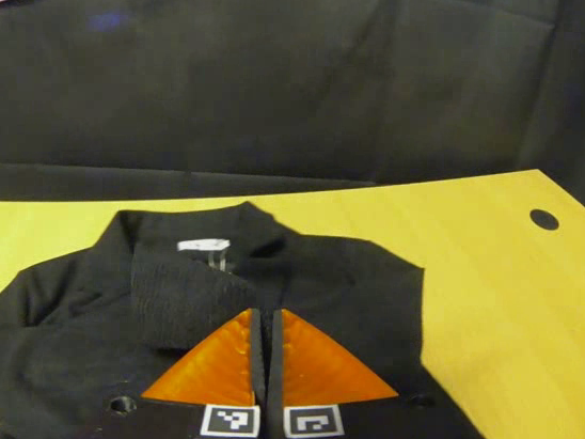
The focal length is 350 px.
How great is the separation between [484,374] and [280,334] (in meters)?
0.197

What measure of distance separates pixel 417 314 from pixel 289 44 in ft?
1.331

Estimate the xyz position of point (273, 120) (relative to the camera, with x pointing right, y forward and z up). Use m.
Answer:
(-0.027, 0.480, 0.166)

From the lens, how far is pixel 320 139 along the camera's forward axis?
0.504 meters

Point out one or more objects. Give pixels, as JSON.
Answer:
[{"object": "table", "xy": [551, 310]}, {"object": "garment", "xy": [188, 310]}]

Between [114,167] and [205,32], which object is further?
[114,167]

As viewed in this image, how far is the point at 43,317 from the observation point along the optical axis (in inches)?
8.84

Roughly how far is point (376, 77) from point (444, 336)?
0.395 m

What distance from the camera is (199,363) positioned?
0.101 meters

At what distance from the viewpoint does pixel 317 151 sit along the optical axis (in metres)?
0.516

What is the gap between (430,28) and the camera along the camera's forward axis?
38.8cm

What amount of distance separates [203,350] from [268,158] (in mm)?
443

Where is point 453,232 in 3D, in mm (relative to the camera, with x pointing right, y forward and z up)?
(185, 361, -23)

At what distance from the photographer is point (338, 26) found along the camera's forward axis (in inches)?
15.38

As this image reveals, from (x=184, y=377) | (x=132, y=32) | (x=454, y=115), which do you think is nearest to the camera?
(x=184, y=377)

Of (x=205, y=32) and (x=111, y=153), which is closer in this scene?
(x=205, y=32)

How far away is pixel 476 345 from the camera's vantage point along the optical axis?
0.234 m

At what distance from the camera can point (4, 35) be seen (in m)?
0.318
